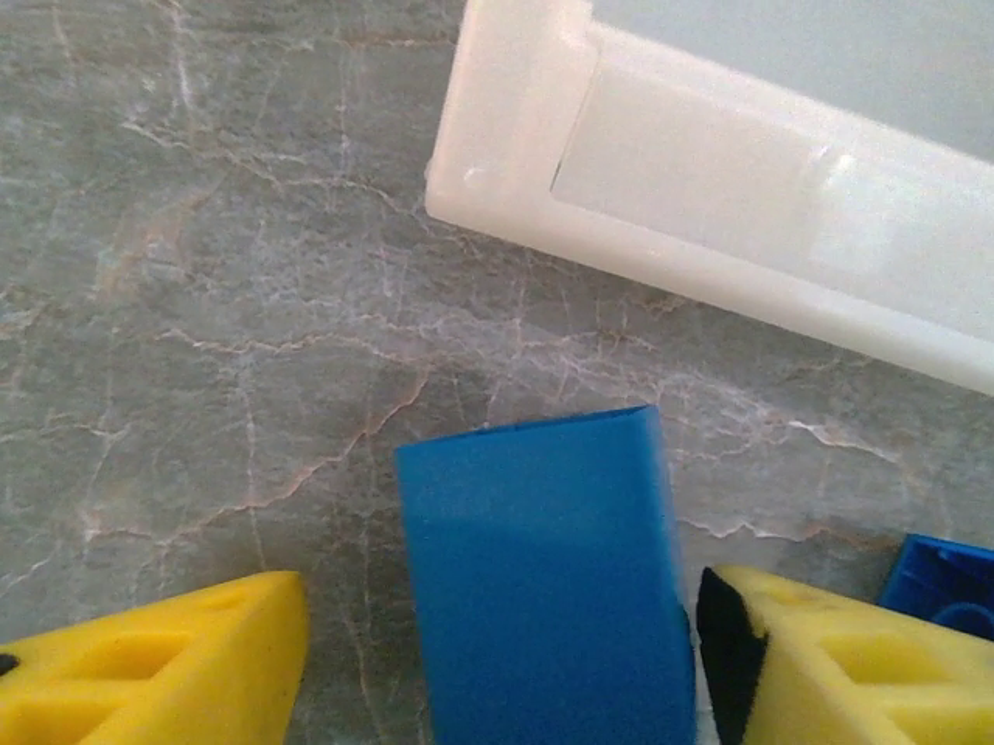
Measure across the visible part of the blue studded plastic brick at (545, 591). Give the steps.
Physical size ≈ 3.6 cm
Edge pixels: (416, 610), (679, 573)
Size in pixels = √((679 − 416)² + (610 − 573)²) = 266 px
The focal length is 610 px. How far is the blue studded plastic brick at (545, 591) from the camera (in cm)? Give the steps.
Depth = focal length × physical size / size in pixels = 610 × 3.6 / 266 = 8.3 cm
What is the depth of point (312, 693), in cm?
10.0
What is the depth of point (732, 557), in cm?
11.2
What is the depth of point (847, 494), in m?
0.116
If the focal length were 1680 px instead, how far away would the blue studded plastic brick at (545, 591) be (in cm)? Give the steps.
Depth = focal length × physical size / size in pixels = 1680 × 3.6 / 266 = 22.7 cm
